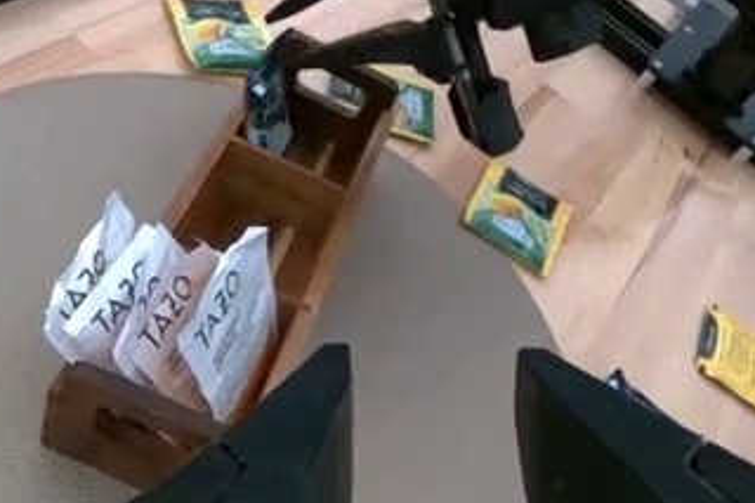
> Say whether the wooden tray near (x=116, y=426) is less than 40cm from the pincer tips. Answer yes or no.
Yes
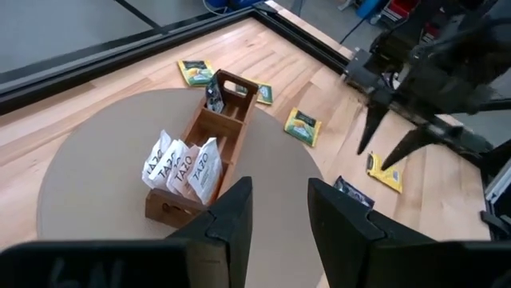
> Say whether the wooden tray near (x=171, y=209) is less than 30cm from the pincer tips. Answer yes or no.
Yes
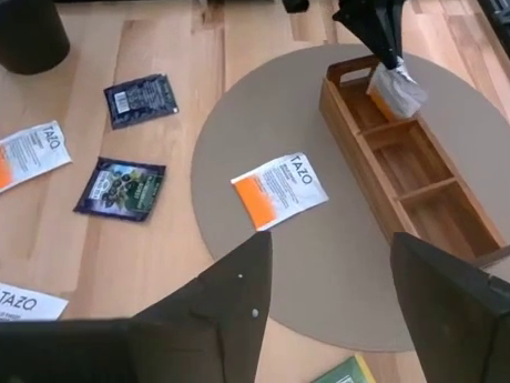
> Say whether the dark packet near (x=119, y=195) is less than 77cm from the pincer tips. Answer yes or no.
Yes
